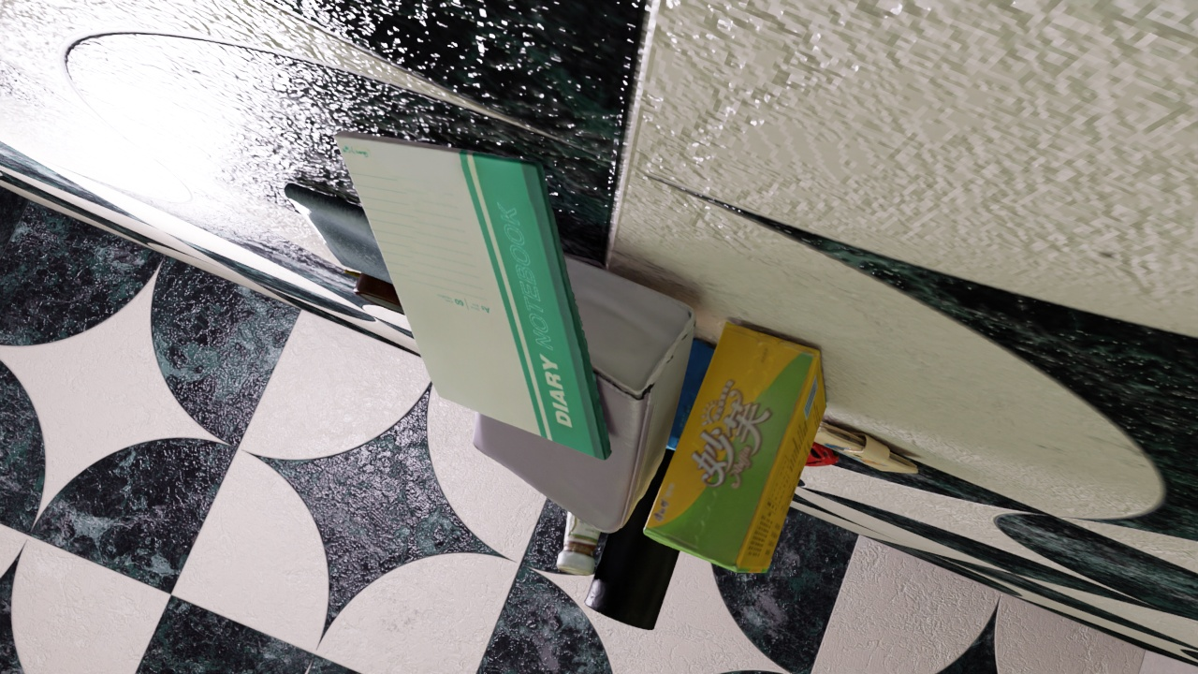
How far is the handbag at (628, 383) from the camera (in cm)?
61.6
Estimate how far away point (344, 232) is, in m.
0.750
